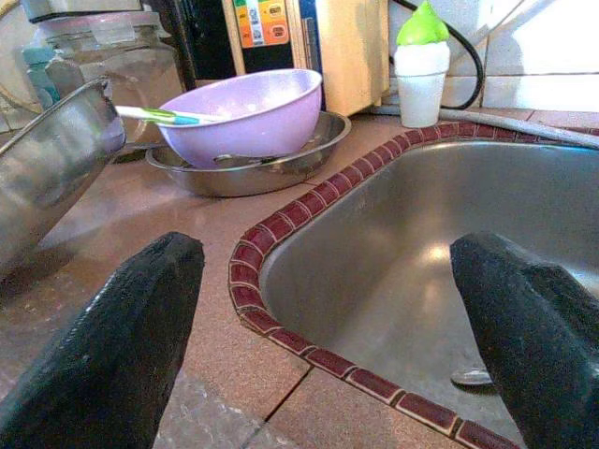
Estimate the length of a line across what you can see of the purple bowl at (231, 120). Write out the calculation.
Actual size ≈ 12.5 cm
Endpoints: (163, 134), (320, 104)
Apparent size = √((320 - 163)² + (134 - 104)²) = 160 px
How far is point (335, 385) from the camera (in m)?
0.14
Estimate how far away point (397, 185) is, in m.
0.37
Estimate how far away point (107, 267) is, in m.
0.23
